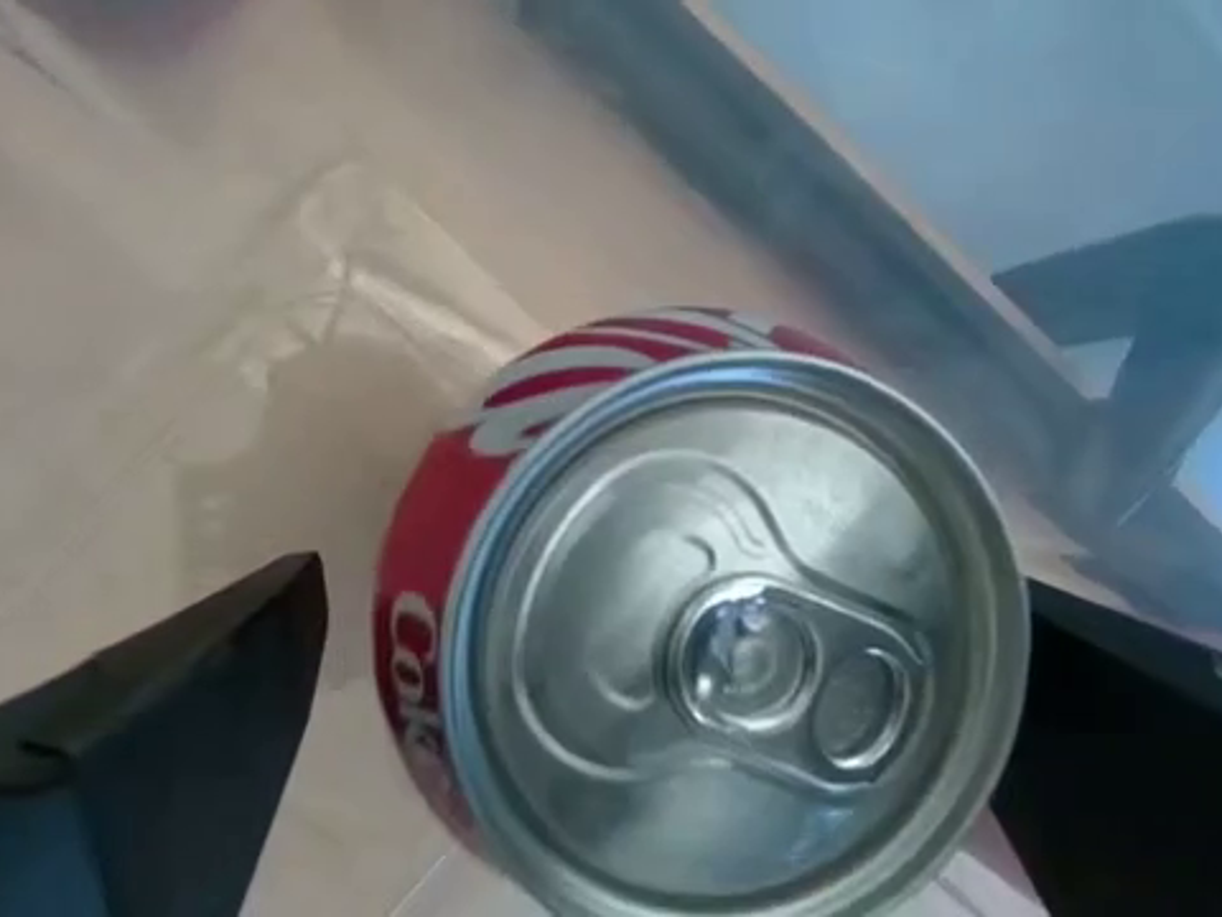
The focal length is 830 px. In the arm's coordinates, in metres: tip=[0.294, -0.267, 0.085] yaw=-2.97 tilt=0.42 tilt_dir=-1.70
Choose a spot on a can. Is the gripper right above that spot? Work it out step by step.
Can: pixel (706, 632)
Spot straight below the gripper: (619, 598)
Error right in the picture ≈ -0.002 m
Error up in the picture ≈ 0.001 m
Picture right, in the arm's axes = (cos(yaw), sin(yaw)) = (cos(-2.97), sin(-2.97)) = (-0.985, -0.171)
Picture up, in the arm's axes = (-sin(yaw), cos(yaw)) = (0.171, -0.985)
Move = error right × picture right + error up × picture up = -0.002 × (-0.985, -0.171) + 0.001 × (0.171, -0.985) = (0.002, -0.001) m
Target = tip + move = (0.294, -0.267) + (0.002, -0.001) = (0.296, -0.268) m
Distance to move = √(0.002² + (-0.001)²) = 0.002 m
Lined up (within 0.02 m)? 0.002 < 0.02, so yes
